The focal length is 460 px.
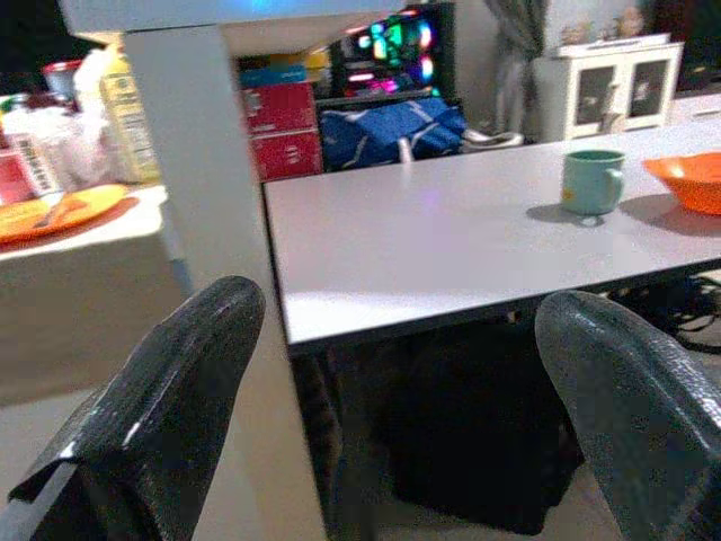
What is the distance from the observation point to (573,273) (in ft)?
1.67

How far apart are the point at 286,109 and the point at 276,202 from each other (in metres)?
0.28

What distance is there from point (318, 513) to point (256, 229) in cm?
52.2

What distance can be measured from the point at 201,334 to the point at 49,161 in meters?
0.84

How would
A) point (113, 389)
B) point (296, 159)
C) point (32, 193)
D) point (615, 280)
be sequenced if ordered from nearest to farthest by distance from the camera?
point (113, 389)
point (615, 280)
point (32, 193)
point (296, 159)

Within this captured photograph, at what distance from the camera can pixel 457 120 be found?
3.962 feet

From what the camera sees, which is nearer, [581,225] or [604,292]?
[604,292]

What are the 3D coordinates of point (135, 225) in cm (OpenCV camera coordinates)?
(-26.9, -5.1, 53.7)

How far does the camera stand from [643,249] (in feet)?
1.78

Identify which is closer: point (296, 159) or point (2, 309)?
point (2, 309)

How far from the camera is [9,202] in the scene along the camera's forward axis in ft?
2.55

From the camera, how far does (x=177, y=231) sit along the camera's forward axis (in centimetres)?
52.0

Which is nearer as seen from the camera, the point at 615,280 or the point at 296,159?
the point at 615,280

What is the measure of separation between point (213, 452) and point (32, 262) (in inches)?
21.15

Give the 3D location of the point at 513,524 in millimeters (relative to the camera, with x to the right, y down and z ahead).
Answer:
(317, 547, 978)

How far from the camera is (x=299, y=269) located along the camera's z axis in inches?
22.66

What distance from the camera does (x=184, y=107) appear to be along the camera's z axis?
1.540 ft

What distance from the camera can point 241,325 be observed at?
90mm

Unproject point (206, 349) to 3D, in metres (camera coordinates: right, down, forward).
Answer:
(-0.026, 0.013, 0.075)

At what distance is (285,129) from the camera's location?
41.66 inches

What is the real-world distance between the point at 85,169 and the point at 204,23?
478mm

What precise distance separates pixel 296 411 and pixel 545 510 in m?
0.67

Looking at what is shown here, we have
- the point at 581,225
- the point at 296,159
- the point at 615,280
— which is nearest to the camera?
the point at 615,280
